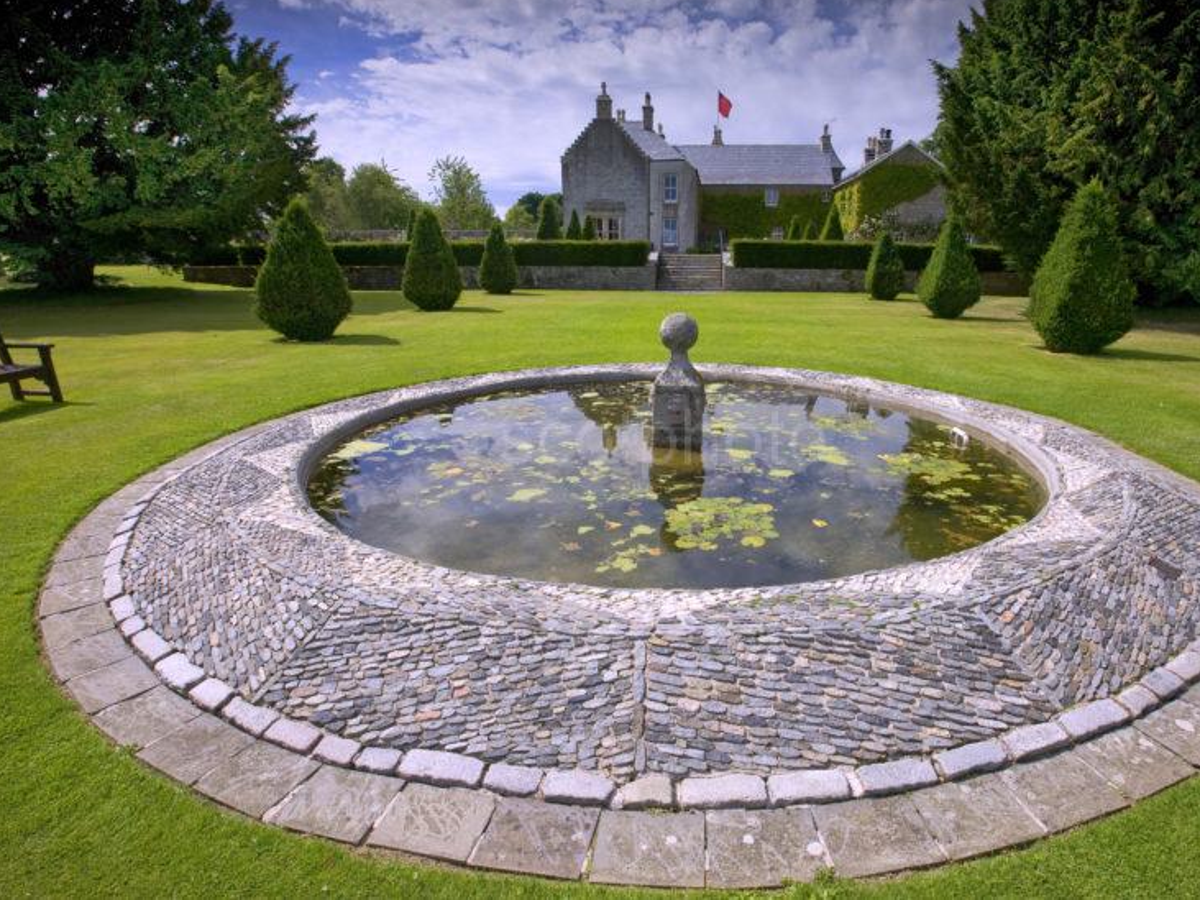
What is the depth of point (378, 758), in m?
3.182
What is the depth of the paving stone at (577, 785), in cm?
303.5
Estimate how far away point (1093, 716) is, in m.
3.494
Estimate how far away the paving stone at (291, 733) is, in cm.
332.8
